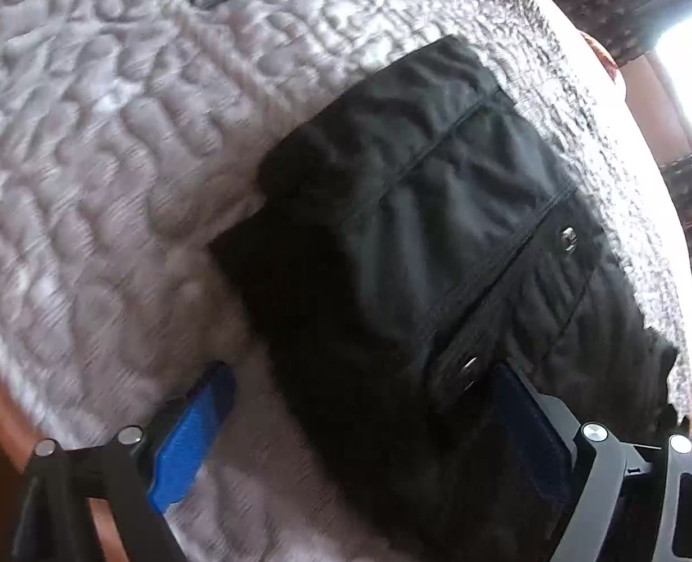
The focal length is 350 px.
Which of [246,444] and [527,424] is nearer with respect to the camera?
[527,424]

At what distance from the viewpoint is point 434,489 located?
110 mm

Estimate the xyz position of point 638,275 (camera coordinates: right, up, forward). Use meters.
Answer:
(0.372, 0.001, 0.325)

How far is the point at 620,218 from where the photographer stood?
0.328 metres

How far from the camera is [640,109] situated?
6.050ft

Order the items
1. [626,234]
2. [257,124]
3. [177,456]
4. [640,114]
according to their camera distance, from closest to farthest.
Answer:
[177,456], [257,124], [626,234], [640,114]

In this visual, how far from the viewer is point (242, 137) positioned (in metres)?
0.128

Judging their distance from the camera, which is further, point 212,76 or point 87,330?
point 212,76

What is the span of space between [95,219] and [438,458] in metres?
0.148

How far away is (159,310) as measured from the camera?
0.341ft

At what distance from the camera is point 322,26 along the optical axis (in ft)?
0.496

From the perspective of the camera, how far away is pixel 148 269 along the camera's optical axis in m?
0.104

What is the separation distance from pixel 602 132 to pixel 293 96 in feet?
1.688

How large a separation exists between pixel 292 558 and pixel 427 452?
69mm

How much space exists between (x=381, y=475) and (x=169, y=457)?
75mm

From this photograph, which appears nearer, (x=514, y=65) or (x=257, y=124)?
(x=257, y=124)

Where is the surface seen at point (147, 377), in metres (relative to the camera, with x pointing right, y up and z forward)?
(-0.065, -0.032, 0.098)

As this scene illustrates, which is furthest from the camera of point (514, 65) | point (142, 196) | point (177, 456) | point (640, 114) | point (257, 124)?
point (640, 114)

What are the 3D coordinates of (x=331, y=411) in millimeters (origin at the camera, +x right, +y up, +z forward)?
(-5, -45, 114)

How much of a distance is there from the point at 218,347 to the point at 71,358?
0.053 metres

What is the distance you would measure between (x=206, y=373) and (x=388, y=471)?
71 mm

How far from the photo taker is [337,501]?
116mm

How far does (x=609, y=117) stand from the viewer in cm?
49.8
